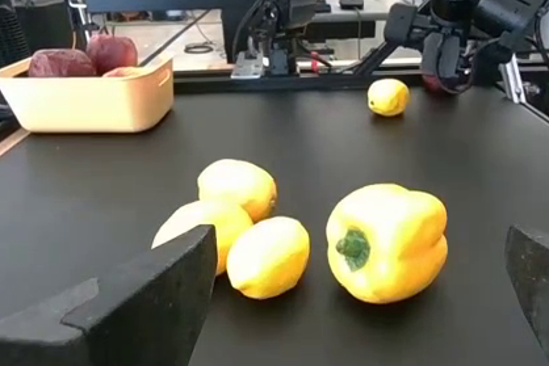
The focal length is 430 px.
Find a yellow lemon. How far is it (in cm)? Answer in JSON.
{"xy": [271, 249], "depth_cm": 28.8}
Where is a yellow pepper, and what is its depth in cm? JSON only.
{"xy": [388, 222], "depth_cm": 27.9}
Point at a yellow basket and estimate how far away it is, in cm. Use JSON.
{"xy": [72, 104], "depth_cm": 53.5}
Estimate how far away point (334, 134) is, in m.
0.568
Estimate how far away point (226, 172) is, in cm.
36.5
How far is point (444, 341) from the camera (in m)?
0.277
